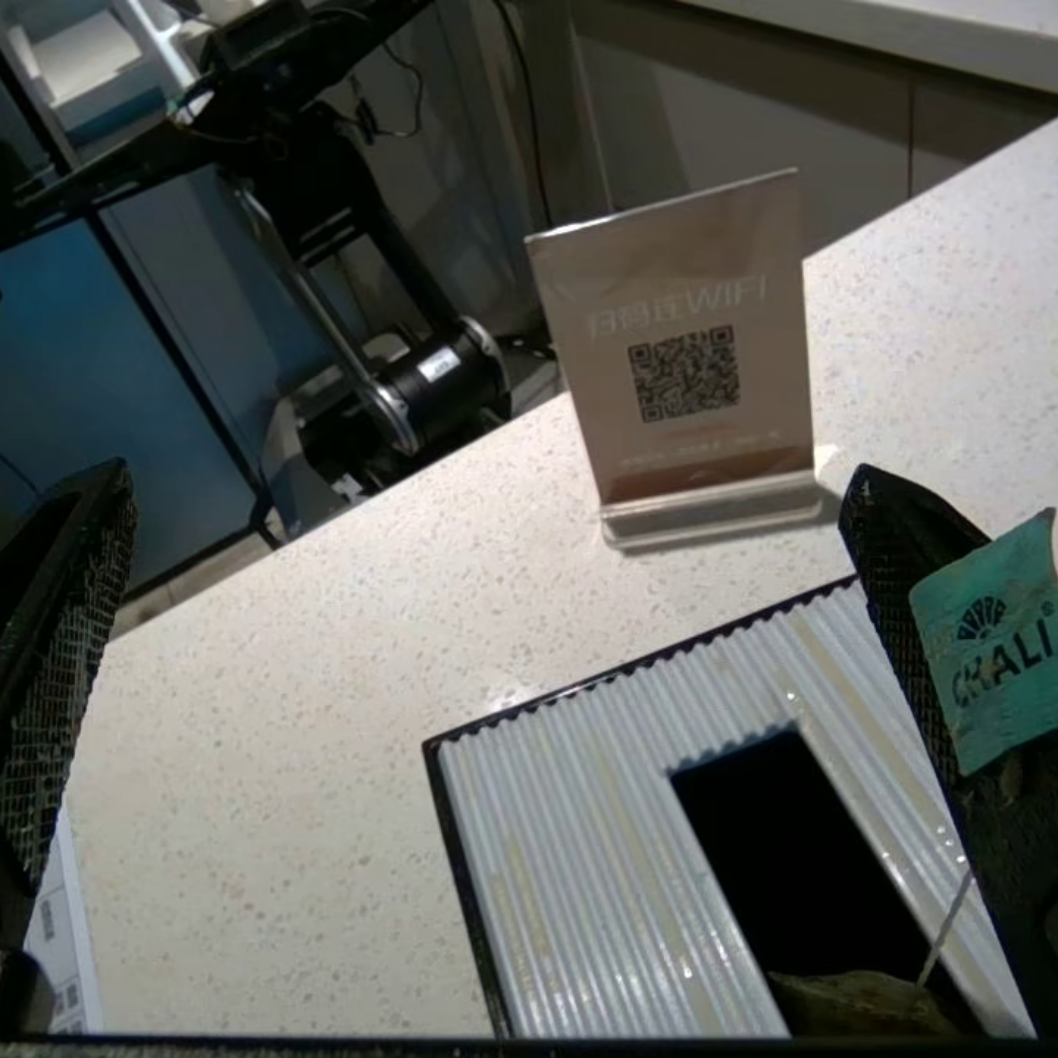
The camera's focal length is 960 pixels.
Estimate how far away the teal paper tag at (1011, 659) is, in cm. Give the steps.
Real size ≈ 1.9 cm
Opposite edges: (978, 549), (1035, 738)
Size in the image = sqrt((1035 - 978)^2 + (738 - 549)^2) = 197 px
Distance from the camera = focal length * real size / size in the image = 960 * 1.9 / 197 = 9.3 cm
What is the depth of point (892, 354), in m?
0.49
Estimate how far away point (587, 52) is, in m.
1.27
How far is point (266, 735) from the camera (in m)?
0.45
